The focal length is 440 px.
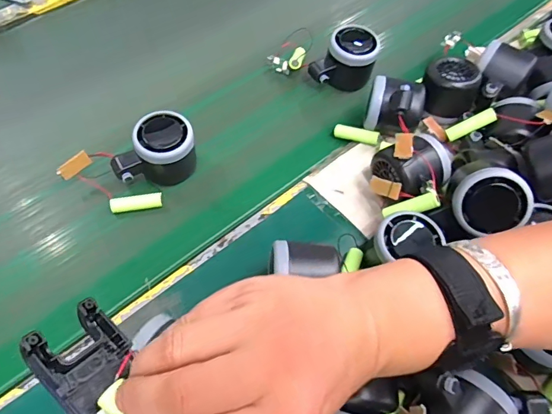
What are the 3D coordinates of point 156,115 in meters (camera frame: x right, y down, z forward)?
(-0.120, -0.091, 0.433)

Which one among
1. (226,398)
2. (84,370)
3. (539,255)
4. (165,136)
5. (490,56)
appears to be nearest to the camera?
(226,398)

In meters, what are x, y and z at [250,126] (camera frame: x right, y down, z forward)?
(-0.030, -0.096, 0.514)

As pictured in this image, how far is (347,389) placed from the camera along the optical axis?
7.48 inches

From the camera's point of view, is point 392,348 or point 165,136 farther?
point 165,136

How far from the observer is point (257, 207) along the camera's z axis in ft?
1.455

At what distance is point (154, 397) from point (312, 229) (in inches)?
11.11

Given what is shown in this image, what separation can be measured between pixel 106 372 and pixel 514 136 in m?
0.428

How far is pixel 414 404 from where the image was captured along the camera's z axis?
1.022 feet

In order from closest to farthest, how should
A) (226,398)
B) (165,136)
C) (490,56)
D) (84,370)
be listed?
1. (226,398)
2. (84,370)
3. (165,136)
4. (490,56)

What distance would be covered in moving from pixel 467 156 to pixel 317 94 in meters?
0.192

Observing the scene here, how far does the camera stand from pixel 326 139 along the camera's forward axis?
19.42 inches

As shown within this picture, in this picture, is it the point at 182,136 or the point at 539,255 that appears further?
the point at 182,136

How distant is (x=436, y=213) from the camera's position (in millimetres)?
388

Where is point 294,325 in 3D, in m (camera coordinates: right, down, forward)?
(0.007, 0.048, 0.176)

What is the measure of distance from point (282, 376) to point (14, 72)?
1.656 feet

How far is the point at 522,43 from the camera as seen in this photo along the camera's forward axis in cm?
57.8

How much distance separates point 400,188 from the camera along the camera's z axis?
401mm

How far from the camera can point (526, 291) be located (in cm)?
22.6

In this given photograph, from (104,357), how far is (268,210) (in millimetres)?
253

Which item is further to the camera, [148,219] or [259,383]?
[148,219]

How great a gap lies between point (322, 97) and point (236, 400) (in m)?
0.429

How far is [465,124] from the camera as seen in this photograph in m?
0.464
